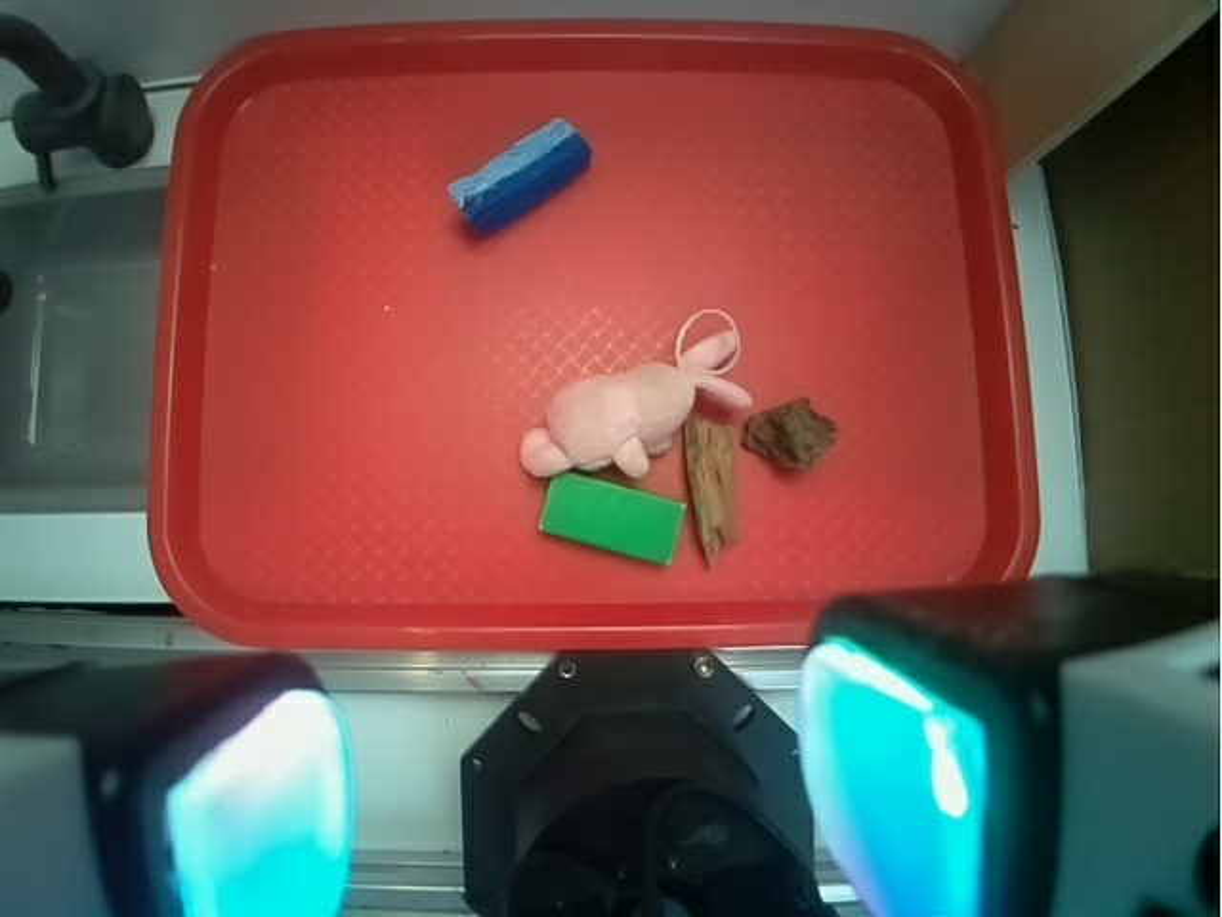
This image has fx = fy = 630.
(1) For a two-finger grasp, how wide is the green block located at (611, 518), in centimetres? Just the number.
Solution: 3.1
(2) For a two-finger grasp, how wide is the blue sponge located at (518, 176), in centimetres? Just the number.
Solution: 2.9
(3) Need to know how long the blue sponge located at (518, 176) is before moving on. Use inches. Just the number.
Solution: 2.7
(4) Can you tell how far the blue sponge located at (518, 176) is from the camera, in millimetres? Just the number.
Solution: 295
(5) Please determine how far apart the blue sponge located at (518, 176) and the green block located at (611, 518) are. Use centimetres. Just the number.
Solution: 16.7
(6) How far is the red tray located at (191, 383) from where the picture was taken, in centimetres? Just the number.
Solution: 30.0
